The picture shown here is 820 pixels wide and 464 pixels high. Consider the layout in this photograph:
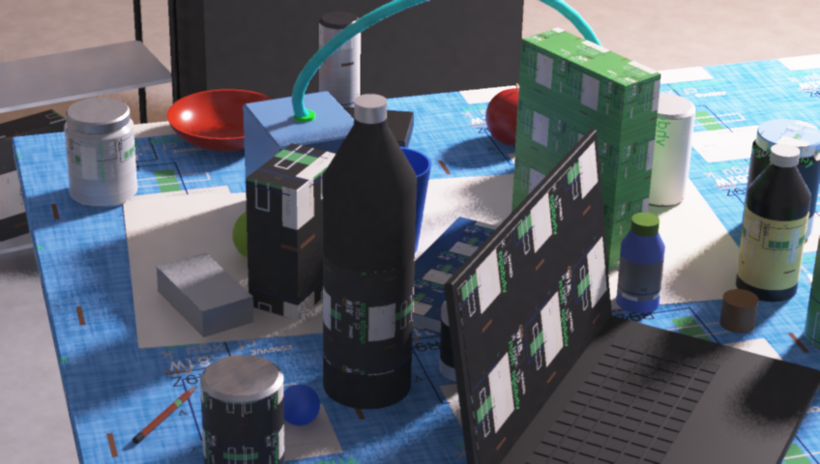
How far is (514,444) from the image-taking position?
1.64 m

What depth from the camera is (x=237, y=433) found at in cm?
153.7

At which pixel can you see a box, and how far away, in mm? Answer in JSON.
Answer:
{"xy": [286, 231], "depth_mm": 1792}

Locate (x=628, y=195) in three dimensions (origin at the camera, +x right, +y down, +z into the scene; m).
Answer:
(0.240, -0.040, 1.915)

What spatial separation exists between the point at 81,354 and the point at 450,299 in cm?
47.3

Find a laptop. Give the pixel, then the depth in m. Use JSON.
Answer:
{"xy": [593, 362], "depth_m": 1.762}

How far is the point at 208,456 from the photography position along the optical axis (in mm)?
1568

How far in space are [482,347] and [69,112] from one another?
699mm

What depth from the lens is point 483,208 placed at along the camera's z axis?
206.9 centimetres

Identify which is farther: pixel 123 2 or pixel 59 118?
pixel 123 2

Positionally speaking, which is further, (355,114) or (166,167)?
(166,167)

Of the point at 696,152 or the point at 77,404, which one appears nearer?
the point at 77,404

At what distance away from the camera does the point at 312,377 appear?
1747 millimetres

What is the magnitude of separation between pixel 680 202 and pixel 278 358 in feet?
1.91

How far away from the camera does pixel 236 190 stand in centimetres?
209.6

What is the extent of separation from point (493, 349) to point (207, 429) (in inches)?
10.49

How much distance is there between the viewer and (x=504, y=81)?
3.33 meters

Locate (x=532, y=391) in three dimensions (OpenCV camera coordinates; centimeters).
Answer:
(11.7, 15.3, 166.1)

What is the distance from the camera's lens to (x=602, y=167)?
6.239ft
